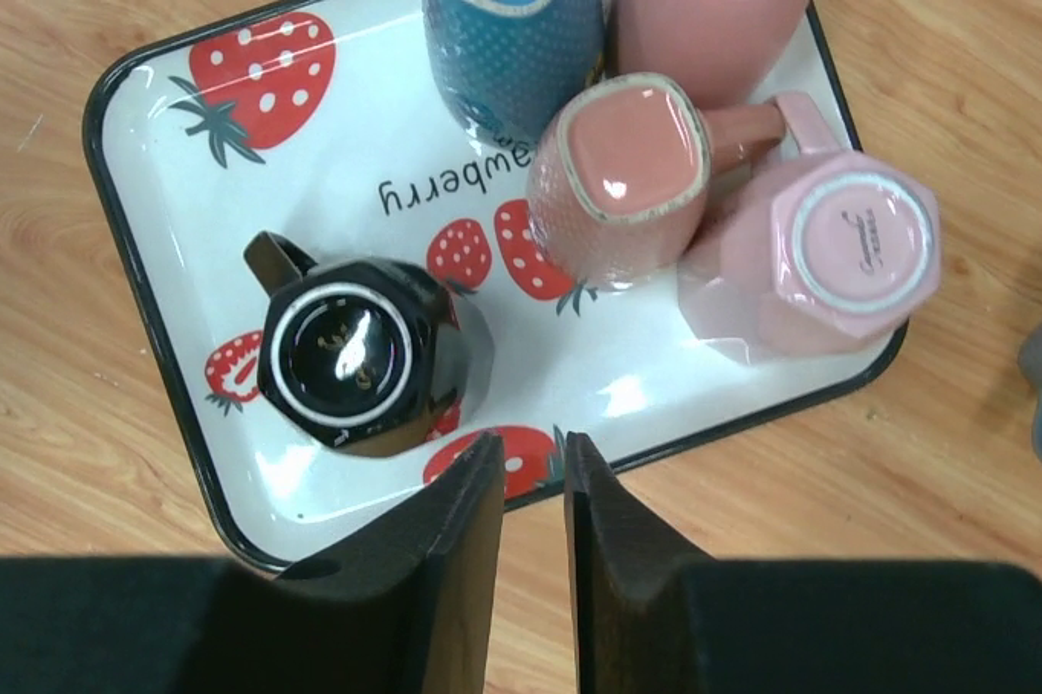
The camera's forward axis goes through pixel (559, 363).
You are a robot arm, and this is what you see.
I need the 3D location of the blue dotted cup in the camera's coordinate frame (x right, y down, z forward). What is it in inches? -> (-0.7, -4.5, 9.5)
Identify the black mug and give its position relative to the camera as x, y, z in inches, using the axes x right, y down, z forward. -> (-2.5, -0.1, 8.6)
